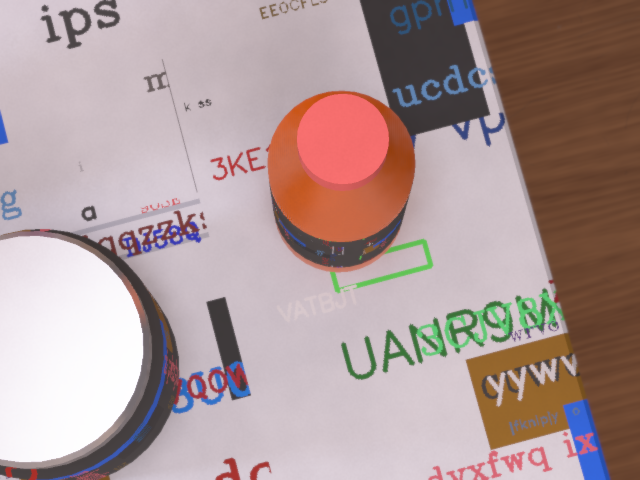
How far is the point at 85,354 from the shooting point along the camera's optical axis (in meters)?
0.661

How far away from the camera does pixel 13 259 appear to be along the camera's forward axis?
0.666m

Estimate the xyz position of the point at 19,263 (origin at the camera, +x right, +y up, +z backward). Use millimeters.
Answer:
(-103, -8, -666)

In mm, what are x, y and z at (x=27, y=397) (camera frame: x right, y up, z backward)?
(-99, -53, -659)

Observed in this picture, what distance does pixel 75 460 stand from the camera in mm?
667

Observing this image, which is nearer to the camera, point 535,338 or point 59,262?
point 59,262

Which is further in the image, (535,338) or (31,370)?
(535,338)

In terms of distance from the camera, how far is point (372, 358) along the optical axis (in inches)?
30.07

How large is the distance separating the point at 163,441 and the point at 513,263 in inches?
6.08

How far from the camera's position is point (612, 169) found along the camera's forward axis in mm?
1586

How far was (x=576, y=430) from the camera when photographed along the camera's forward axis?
0.760m

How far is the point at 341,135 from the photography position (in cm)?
63.4

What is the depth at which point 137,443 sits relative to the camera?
0.709 meters

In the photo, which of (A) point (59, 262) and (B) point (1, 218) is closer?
(A) point (59, 262)

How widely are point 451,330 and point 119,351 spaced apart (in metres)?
0.159

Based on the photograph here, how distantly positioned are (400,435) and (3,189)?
18.5 centimetres

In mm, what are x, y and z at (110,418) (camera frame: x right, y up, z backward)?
(-71, -60, -658)

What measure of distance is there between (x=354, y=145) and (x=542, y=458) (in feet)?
0.611

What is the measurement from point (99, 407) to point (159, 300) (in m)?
0.114

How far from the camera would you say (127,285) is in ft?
2.183

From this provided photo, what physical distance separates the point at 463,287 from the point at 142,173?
5.33 inches
